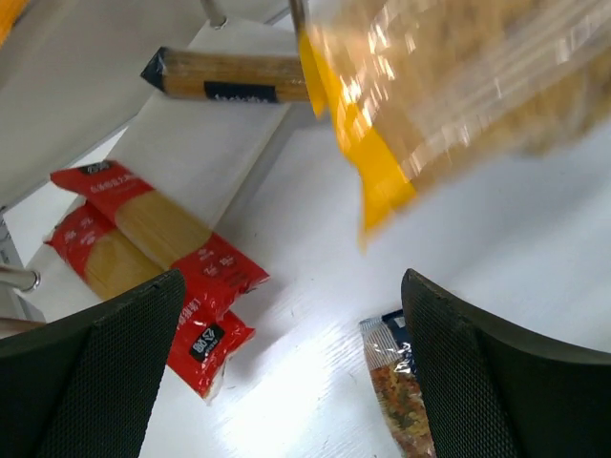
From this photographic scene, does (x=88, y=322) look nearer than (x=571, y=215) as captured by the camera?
Yes

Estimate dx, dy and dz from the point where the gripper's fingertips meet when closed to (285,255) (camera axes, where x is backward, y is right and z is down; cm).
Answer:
(-35.8, -2.0, 1.4)

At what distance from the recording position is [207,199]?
47.8 centimetres

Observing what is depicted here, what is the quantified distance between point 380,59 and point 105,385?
0.17 meters

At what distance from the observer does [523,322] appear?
1.421 feet

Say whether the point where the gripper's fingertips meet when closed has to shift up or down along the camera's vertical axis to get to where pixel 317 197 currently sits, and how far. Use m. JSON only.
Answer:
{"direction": "up", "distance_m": 0.065}

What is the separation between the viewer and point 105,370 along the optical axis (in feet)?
0.29

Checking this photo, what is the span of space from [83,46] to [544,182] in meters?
0.64

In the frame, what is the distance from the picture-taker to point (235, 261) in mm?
420

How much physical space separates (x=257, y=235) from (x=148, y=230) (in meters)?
0.15

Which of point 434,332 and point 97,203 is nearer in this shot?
point 434,332

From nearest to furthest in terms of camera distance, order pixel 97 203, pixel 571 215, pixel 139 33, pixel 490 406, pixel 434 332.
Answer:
pixel 490 406 < pixel 434 332 < pixel 97 203 < pixel 571 215 < pixel 139 33

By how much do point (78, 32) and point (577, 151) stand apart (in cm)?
67.4

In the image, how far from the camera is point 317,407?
43.8 cm

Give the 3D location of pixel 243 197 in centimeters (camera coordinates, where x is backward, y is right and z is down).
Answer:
(-54.8, -9.0, -5.2)

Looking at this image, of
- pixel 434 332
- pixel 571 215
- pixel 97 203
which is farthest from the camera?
pixel 571 215

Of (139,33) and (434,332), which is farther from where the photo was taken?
(139,33)

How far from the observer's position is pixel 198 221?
456 millimetres

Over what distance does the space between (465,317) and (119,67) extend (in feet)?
2.01

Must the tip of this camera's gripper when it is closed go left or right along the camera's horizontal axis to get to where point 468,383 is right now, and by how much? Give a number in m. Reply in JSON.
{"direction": "right", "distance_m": 0.043}

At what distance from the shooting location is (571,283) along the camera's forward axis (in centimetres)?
43.9

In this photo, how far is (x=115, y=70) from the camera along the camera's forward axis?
548mm

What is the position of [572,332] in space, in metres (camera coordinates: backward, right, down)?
(-0.422, 0.303, 0.114)

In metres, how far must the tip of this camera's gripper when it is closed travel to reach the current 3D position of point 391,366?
0.29

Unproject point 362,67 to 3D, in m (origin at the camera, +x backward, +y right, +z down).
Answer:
(-0.186, 0.028, -0.082)

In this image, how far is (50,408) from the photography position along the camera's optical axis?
7.1 cm

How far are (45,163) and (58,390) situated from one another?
63.9 cm
